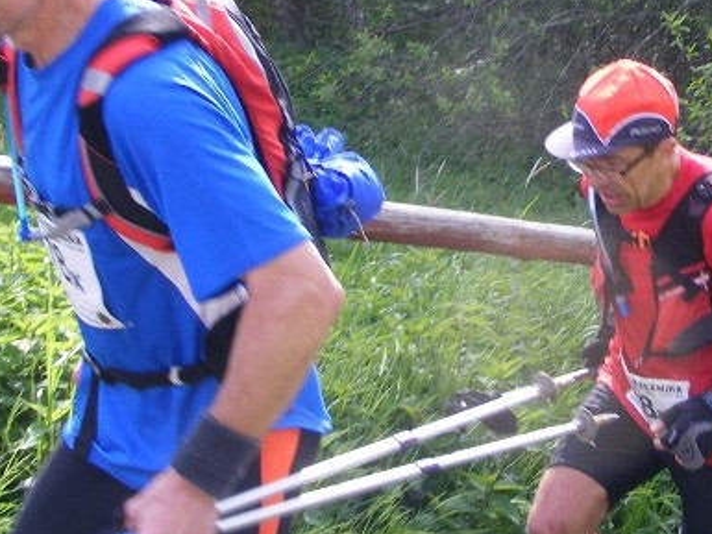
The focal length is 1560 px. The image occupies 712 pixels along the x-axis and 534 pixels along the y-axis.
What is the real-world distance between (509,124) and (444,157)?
55 centimetres

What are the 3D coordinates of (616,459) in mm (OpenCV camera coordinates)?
(670, 494, 3989)

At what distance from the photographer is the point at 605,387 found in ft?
13.5

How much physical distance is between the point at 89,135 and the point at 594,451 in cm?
209

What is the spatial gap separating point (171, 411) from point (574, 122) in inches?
59.3

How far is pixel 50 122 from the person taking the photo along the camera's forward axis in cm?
244

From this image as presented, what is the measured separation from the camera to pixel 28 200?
2.59 meters

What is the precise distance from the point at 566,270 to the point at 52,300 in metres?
2.23

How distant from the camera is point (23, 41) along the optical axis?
2.39 m

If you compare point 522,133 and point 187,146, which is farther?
point 522,133

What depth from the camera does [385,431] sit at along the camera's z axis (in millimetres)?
4483

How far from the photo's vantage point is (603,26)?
11029mm

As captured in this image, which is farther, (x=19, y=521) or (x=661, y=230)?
(x=661, y=230)

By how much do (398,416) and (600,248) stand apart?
0.94m

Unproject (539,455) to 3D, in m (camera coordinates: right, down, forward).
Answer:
(0.55, 0.57, 4.69)

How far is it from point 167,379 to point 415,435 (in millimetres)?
591

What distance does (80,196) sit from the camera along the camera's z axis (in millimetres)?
2428

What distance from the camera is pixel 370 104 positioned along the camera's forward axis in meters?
12.2

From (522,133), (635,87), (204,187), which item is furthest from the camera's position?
(522,133)

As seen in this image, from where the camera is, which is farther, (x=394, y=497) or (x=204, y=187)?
(x=394, y=497)

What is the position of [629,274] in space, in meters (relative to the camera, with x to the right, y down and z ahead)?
(0.68, 0.02, 3.84)

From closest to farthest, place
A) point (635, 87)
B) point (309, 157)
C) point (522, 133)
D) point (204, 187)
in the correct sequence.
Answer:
point (204, 187) → point (309, 157) → point (635, 87) → point (522, 133)

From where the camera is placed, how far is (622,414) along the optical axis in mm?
4023
